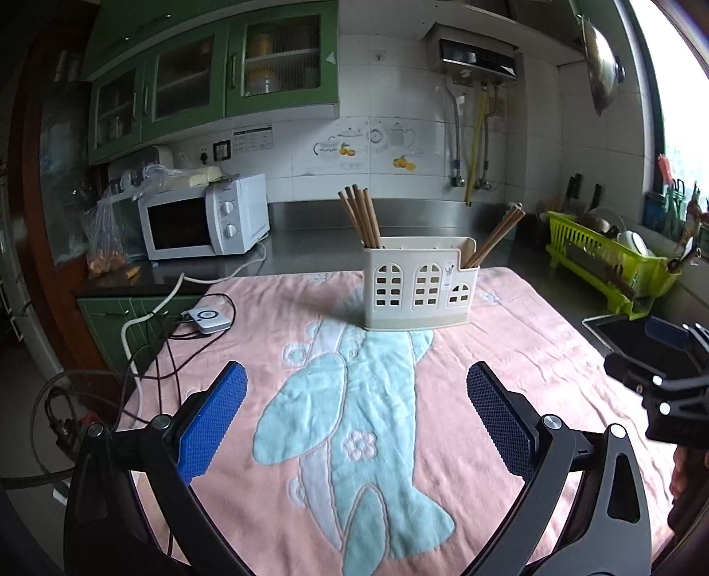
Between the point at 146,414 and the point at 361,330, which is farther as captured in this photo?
the point at 361,330

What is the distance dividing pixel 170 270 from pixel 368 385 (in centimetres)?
79.0

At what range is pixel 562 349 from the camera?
1.216ft

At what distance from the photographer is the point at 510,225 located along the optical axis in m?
0.342

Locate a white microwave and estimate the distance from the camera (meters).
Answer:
(204, 219), 0.769 meters

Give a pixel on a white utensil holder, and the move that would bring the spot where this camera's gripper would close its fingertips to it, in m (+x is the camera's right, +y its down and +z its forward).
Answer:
(419, 283), offset (0.097, -0.039, 0.289)

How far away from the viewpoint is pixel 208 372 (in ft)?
1.144

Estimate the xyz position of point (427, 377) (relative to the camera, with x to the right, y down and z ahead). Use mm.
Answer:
(97, 125, 354)

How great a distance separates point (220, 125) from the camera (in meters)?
0.800

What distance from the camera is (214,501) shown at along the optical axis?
7.09 inches

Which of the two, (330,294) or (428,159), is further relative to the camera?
(428,159)

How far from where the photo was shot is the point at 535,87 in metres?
0.757

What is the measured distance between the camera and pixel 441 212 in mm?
1161

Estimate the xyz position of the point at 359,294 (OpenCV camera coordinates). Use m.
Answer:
(0.005, 0.016, 0.574)

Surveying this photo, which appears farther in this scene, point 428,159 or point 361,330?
point 428,159

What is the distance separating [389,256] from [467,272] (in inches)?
5.42

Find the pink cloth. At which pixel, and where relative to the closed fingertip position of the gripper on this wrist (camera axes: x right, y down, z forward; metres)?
(509,346), offset (0.254, 0.065, 0.269)

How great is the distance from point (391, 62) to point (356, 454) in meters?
1.291

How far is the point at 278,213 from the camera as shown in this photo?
1.129 m

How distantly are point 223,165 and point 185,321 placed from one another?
2.880 feet
